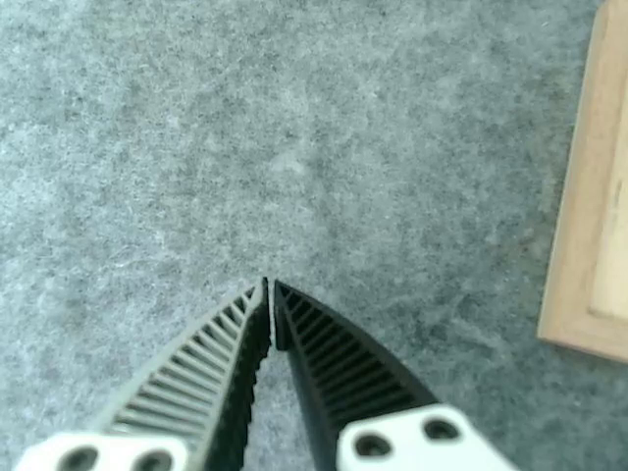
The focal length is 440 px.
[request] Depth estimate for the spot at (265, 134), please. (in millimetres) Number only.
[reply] 160
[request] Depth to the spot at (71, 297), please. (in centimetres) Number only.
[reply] 15.2
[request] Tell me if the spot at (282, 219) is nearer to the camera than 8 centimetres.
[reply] no
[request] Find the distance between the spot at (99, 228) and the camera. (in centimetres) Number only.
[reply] 15.7
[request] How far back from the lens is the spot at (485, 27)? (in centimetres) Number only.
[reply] 16.4
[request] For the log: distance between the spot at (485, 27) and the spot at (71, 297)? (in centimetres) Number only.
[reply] 17.6
